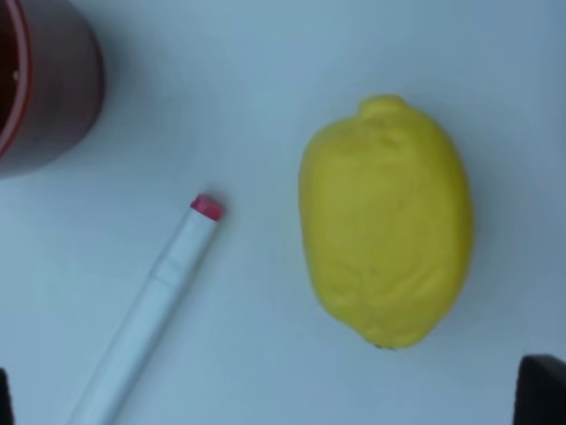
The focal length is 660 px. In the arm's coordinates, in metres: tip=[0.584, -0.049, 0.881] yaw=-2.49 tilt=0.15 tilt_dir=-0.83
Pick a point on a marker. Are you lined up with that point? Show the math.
Marker: pixel (124, 361)
Spot straight below the gripper: (256, 208)
Gap right in the picture ≈ -0.057 m
Gap up in the picture ≈ -0.065 m
Picture right, in the arm's axes = (cos(yaw), sin(yaw)) = (cos(-2.49), sin(-2.49)) = (-0.795, -0.606)
Picture up, in the arm's axes = (-sin(yaw), cos(yaw)) = (0.606, -0.795)
Move = gap right * picture right + gap up * picture up = -0.057 * (-0.795, -0.606) + (-0.065) * (0.606, -0.795) = (0.006, 0.086) m
Target = tip + move = (0.584, -0.049) + (0.006, 0.086) = (0.590, 0.037) m
Distance to move = sqrt(0.006^2 + 0.086^2) = 0.086 m
Lined up (within 0.02 m)? 0.086 >= 0.02, so no
